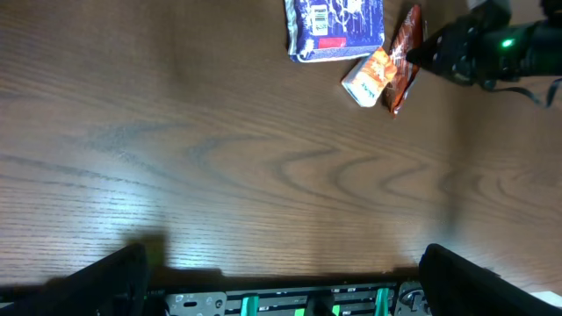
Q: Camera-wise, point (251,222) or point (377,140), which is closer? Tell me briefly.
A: Closer: point (251,222)
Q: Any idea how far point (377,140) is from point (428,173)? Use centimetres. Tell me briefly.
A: 14.3 centimeters or so.
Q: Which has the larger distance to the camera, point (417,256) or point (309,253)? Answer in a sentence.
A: That would be point (417,256).
